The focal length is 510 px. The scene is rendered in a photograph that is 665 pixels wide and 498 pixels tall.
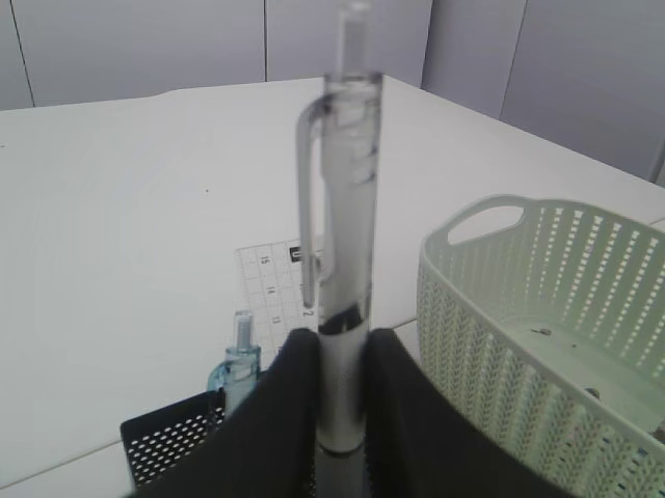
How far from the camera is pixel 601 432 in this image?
18.6 centimetres

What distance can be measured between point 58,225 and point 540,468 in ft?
1.33

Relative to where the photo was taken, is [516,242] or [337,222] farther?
[516,242]

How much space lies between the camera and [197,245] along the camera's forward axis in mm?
428

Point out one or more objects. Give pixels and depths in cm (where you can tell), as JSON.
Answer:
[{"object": "ruler", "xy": [271, 281], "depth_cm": 16.1}, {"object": "blue-tipped pen", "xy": [242, 358], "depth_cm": 15.7}, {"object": "clear pen", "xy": [345, 208]}]

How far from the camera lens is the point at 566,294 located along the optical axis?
35.1 centimetres

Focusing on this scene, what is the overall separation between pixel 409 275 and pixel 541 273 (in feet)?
0.33

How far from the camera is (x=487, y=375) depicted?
233 millimetres

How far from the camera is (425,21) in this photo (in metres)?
1.14

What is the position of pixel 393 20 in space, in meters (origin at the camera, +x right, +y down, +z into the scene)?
(0.127, -0.451, 1.093)

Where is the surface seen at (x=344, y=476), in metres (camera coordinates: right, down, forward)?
(0.002, 0.055, 0.116)

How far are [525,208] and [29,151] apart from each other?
1.703ft

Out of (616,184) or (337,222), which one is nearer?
(337,222)

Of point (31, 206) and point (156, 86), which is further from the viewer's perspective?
point (156, 86)

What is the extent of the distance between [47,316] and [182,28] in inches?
26.92

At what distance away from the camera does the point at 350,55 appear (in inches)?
3.54

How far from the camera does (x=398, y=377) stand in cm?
9.3

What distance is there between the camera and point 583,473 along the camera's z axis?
0.20 metres
